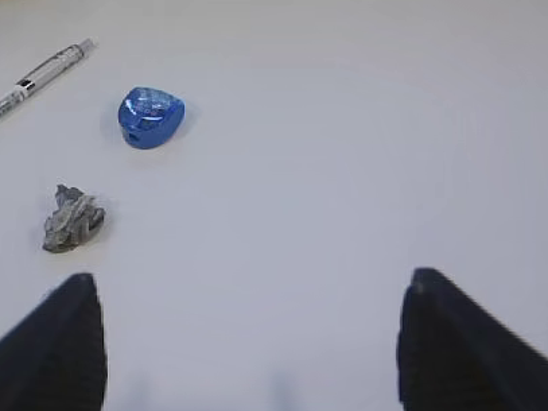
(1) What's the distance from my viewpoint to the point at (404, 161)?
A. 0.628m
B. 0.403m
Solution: B
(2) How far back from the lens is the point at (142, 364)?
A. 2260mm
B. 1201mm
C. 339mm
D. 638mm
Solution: C
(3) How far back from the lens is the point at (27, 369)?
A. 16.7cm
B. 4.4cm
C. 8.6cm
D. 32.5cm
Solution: C
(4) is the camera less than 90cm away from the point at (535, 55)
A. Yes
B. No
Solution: A
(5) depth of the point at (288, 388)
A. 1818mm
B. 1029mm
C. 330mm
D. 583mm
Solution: C
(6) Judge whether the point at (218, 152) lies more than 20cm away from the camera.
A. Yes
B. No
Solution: A
